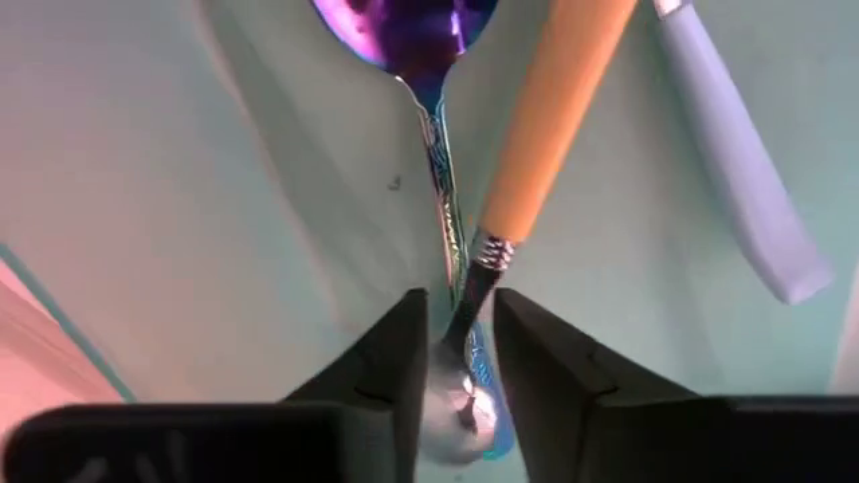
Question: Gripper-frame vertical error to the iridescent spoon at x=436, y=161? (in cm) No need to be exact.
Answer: up by 3

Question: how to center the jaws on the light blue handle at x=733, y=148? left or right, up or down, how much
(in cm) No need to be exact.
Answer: right by 7 / up by 4

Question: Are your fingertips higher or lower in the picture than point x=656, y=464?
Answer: Higher

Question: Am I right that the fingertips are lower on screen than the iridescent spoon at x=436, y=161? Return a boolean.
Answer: True

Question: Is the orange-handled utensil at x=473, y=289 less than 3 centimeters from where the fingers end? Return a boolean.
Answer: True

